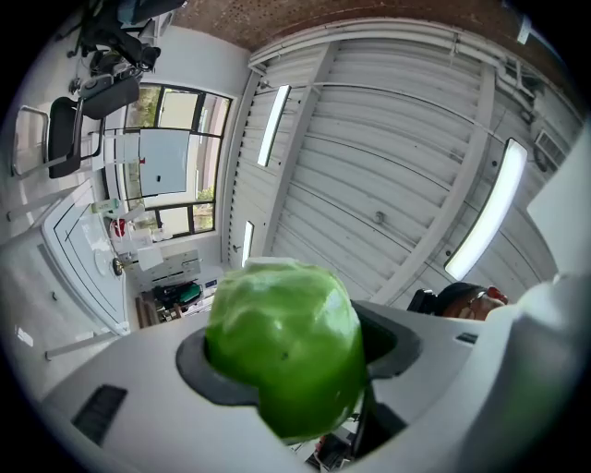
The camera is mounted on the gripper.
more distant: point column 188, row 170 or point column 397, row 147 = point column 188, row 170
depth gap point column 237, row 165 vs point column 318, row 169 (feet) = 4.1
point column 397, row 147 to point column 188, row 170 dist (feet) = 12.6
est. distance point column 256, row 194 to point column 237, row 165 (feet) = 3.5
